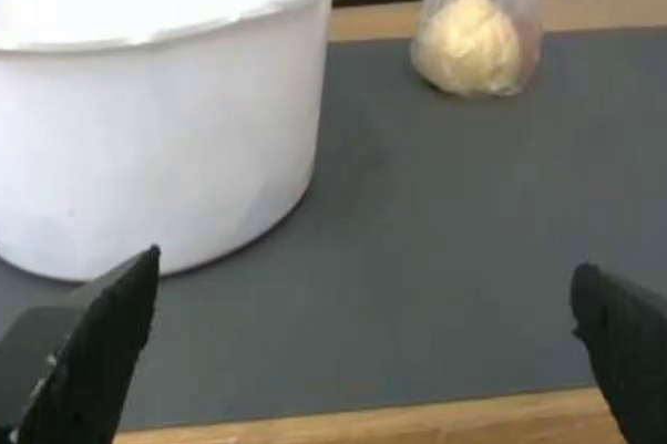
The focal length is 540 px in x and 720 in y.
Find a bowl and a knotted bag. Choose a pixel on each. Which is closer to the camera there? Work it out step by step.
Bowl: pixel (112, 103), depth ≈ 19.4 cm
Knotted bag: pixel (472, 34), depth ≈ 38.1 cm
Depths: 19.4 < 38.1
Closer to the camera: bowl
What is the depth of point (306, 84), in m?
0.25
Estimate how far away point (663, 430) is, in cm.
9.4
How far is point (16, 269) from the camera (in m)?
0.26
